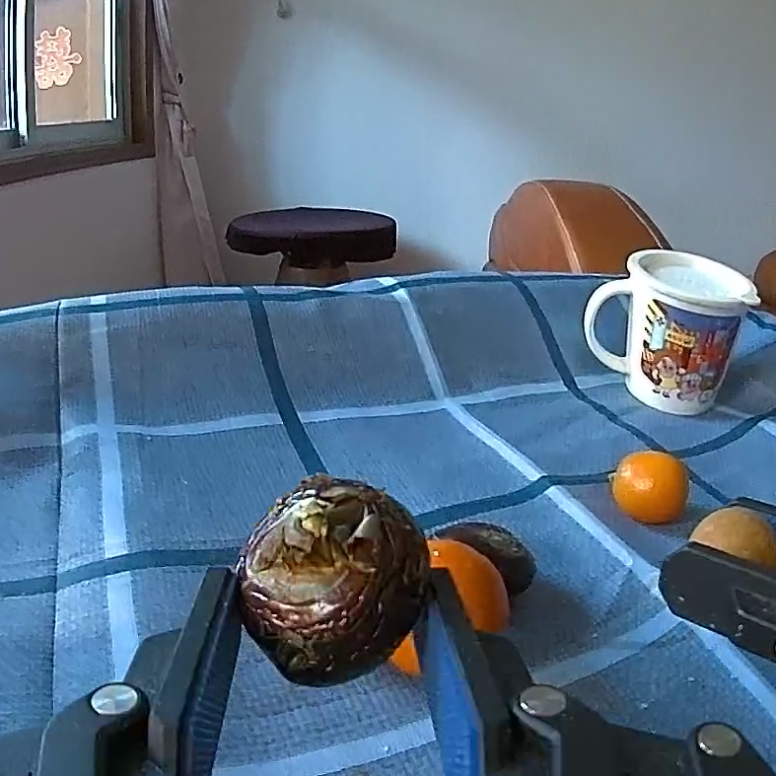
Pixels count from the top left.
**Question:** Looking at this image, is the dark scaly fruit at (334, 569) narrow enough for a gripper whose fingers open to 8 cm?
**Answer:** yes

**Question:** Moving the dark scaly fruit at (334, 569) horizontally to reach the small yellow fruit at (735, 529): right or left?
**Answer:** right

